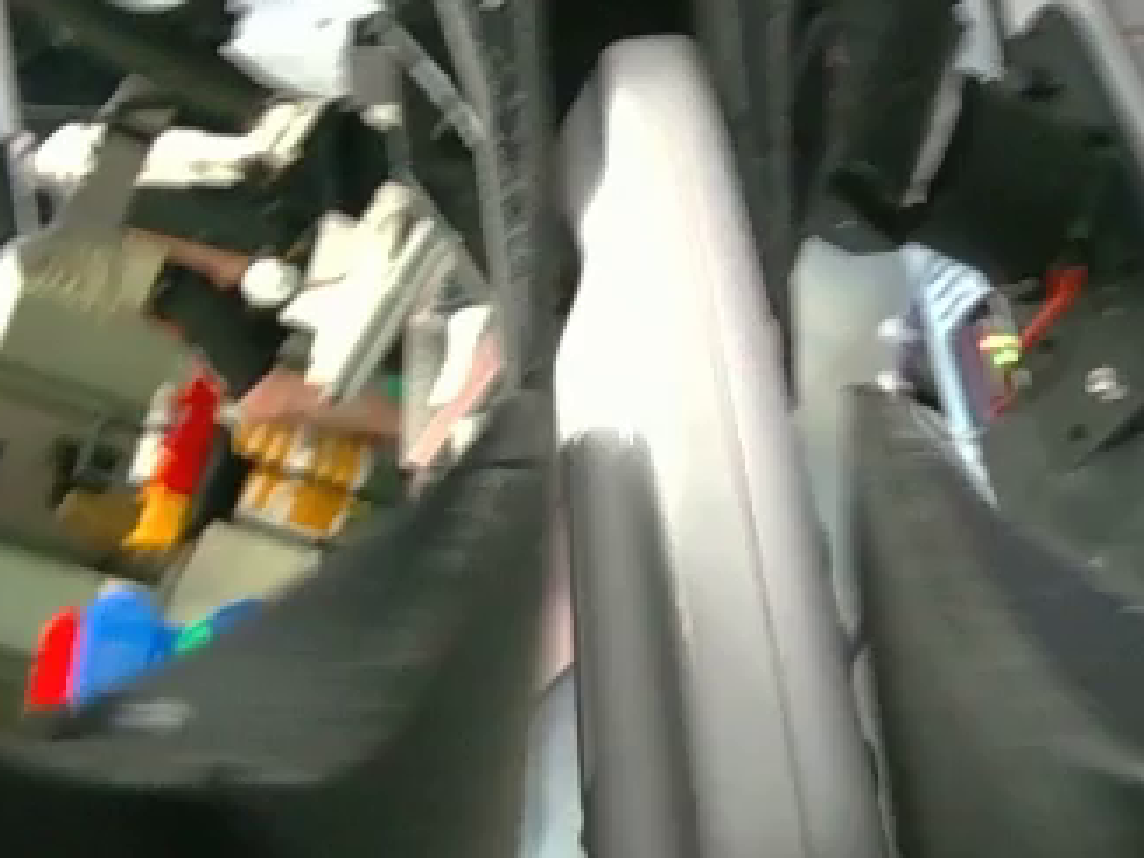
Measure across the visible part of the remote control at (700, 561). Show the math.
Actual size ≈ 2.0 cm
Edge pixels: (571, 571), (819, 552)
Size in pixels = √((819 − 571)² + (571 − 552)²) = 249 px
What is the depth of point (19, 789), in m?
0.042
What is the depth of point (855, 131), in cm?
45.1
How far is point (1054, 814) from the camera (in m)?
0.064
